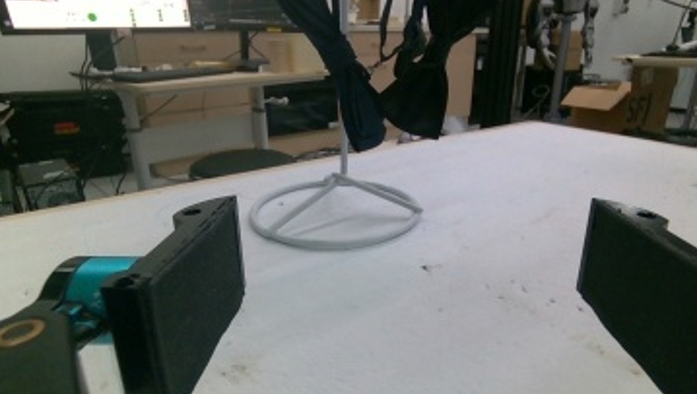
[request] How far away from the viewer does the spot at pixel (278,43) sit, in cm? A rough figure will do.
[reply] 160
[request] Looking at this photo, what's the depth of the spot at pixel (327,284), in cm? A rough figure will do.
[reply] 25
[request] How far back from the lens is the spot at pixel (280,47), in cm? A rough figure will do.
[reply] 160
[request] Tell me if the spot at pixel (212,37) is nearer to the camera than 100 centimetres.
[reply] no
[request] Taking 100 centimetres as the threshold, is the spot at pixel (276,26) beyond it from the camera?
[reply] yes
